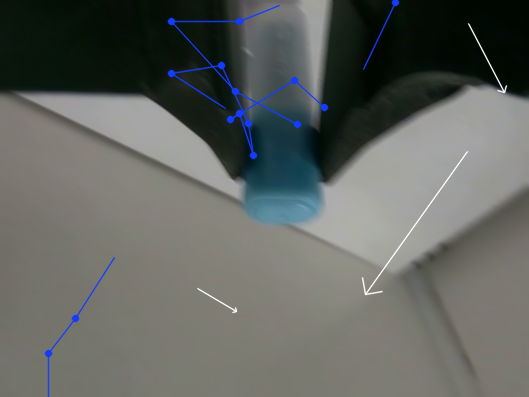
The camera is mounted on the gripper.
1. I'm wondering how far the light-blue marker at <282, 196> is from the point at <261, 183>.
0.3 inches.
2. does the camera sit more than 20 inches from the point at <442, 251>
Yep.
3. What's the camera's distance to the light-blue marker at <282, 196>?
4.9 inches.
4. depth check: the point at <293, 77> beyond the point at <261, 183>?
Yep.
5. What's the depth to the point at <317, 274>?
24.1 inches.
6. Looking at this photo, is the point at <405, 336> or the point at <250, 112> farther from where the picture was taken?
The point at <405, 336>.
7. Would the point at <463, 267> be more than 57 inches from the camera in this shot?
Nope.
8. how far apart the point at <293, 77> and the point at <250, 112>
0.9 inches.
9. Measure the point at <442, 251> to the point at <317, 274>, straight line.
11.6 inches.
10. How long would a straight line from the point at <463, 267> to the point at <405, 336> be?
6.8 inches.
